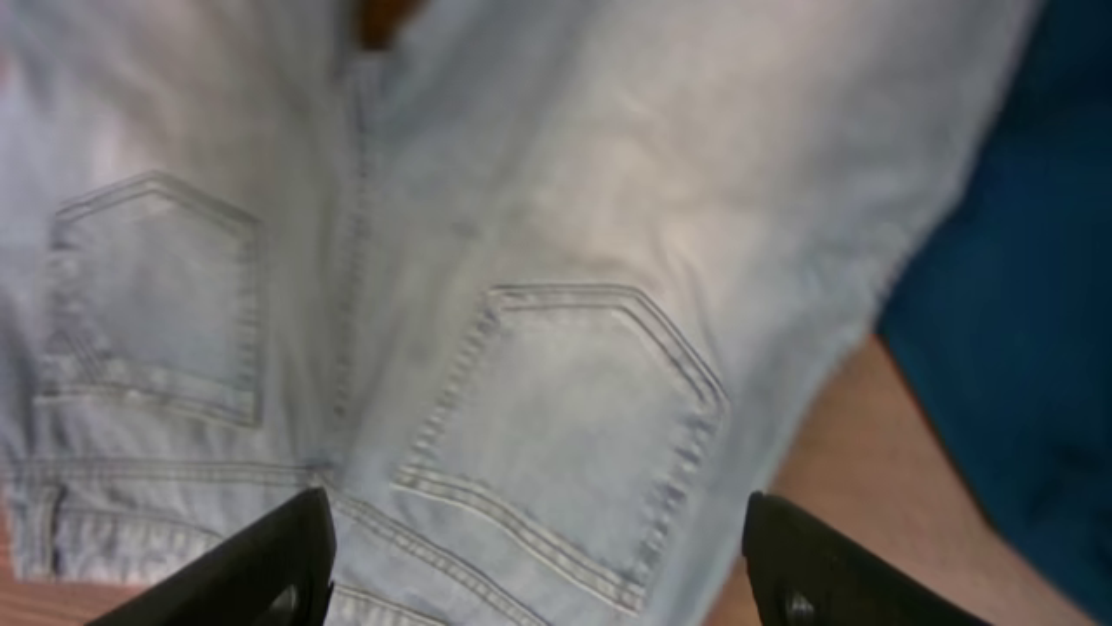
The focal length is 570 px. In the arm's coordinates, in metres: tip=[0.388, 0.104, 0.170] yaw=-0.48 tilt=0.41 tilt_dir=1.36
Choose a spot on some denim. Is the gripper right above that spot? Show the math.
Denim: at (461, 277)
Where the gripper would land: (595, 369)
Offset right in the image: about -0.068 m
Offset up in the image: about 0.044 m
Image right, in the arm's axes = (cos(yaw), sin(yaw)) = (cos(-0.48), sin(-0.48)) = (0.887, -0.462)
Image up, in the arm's axes = (-sin(yaw), cos(yaw)) = (0.462, 0.887)
Move = offset right * image right + offset up * image up = -0.068 * (0.887, -0.462) + 0.044 * (0.462, 0.887) = (-0.040, 0.070) m
Target = tip + move = (0.388, 0.104) + (-0.040, 0.070) = (0.348, 0.174) m
Distance to move = sqrt((-0.040)^2 + 0.070^2) = 0.081 m
Lined up (within 0.02 m)? 0.081 >= 0.02, so no
